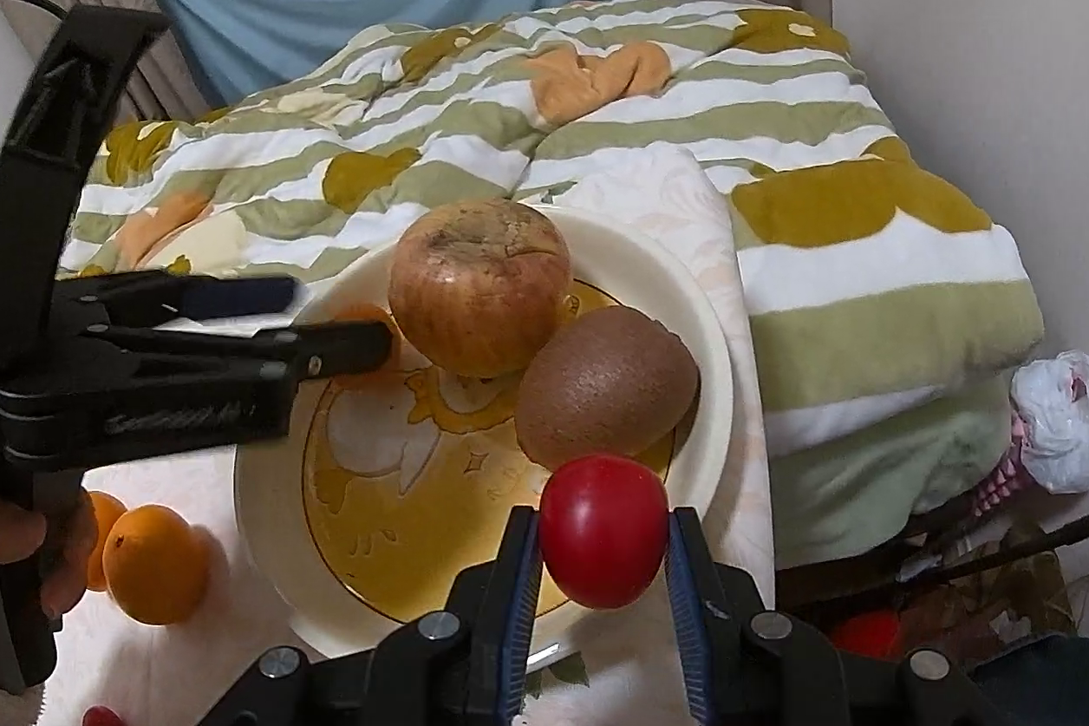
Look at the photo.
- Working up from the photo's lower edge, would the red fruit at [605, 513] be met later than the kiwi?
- No.
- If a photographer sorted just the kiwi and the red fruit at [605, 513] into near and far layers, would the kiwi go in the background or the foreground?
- The background.
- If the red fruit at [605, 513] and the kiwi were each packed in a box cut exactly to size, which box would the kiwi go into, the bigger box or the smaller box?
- The bigger box.
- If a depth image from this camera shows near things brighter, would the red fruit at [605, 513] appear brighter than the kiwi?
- Yes.
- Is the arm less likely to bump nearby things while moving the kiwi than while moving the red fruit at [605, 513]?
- No.
